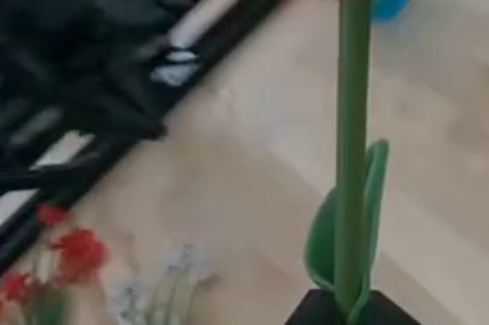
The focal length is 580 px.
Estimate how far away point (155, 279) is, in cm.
59.7
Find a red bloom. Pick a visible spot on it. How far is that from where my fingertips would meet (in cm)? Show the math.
Where the fingertips would meet: at (354, 311), depth ≈ 10.9 cm
Red bloom: at (81, 250), depth ≈ 67.1 cm
Forward = object depth - fingertip depth = 67.1 - 10.9 = 56.2 cm
Right of the fingertips ≈ -26.0 cm
Down from the fingertips ≈ 2.5 cm
Distance = √(forward² + right² + down²) = √(56.2² + (-26.0)² + 2.5²) = 62.0 cm
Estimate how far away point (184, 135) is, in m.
0.727
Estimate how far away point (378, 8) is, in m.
0.621
